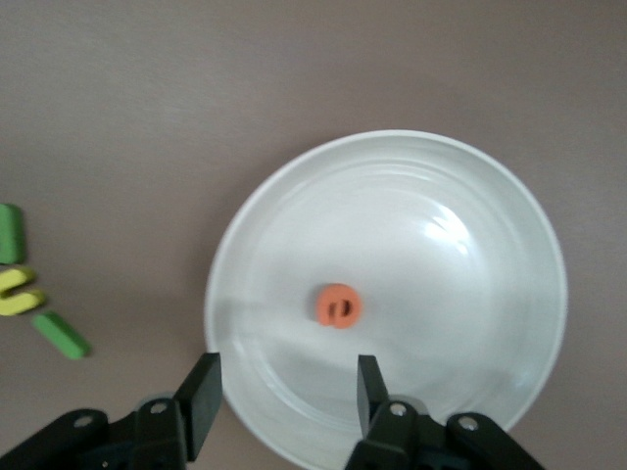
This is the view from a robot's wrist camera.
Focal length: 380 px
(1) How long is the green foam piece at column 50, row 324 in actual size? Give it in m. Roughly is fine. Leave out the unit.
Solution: 0.03
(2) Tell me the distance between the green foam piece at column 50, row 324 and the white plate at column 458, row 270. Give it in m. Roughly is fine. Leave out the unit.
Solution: 0.24
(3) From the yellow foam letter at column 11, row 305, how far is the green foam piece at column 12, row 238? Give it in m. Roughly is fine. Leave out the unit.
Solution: 0.04
